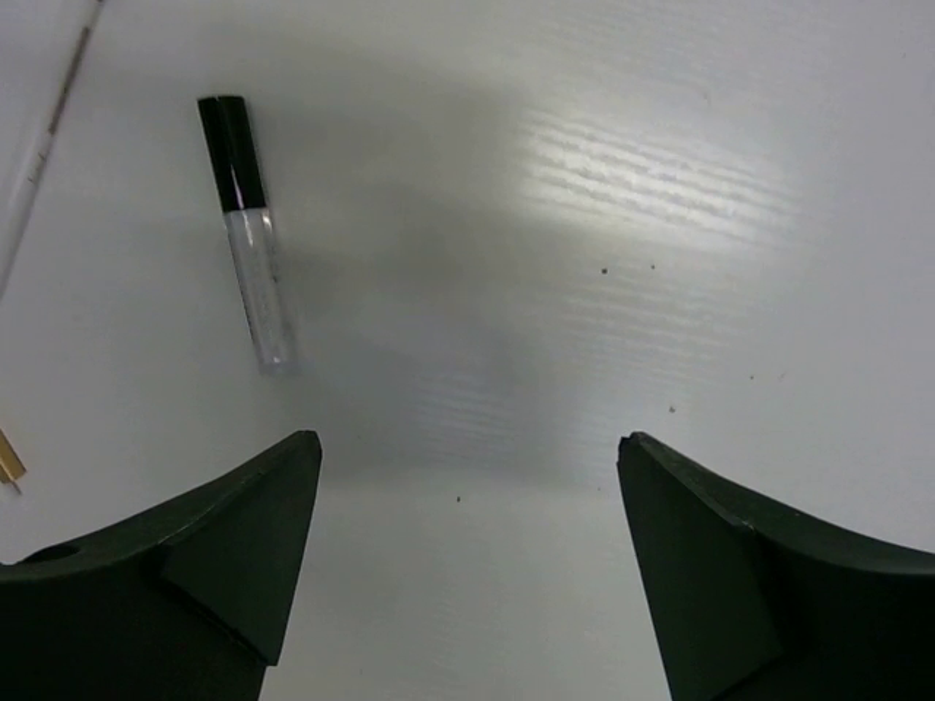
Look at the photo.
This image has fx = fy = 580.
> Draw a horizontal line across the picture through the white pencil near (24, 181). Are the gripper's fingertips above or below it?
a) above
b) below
b) below
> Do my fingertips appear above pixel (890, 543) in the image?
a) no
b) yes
b) yes
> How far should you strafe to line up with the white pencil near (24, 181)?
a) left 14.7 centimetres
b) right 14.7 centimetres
a) left 14.7 centimetres
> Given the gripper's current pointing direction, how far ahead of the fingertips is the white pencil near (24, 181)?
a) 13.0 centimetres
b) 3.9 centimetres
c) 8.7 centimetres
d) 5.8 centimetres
c) 8.7 centimetres
